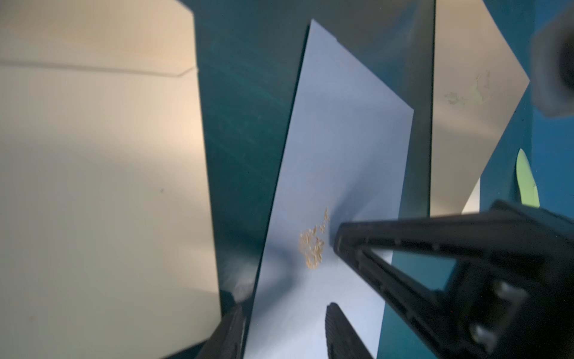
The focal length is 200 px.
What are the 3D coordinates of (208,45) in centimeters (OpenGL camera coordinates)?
(-3.2, 5.8, -8.5)

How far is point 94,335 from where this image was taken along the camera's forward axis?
70 millimetres

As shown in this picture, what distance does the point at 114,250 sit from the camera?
0.235 ft

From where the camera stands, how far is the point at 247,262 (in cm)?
9.7

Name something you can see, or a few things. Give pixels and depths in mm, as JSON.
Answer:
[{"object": "cream envelope", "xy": [92, 171], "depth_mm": 68}]

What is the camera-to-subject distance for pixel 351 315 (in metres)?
0.134

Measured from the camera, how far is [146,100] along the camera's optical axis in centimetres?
7.5

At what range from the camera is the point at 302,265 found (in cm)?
11.3

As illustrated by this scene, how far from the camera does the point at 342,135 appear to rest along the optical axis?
0.124 meters

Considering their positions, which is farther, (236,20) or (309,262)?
(309,262)

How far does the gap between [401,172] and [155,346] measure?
17.7 centimetres

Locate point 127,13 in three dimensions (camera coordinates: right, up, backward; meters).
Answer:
(-0.055, 0.059, -0.071)

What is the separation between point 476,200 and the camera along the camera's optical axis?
0.223m

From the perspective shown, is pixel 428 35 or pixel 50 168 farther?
pixel 428 35

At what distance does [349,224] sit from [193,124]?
0.096 metres

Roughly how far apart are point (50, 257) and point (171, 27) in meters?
0.086

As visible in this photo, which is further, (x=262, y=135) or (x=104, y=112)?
(x=262, y=135)

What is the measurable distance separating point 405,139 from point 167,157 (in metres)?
0.163
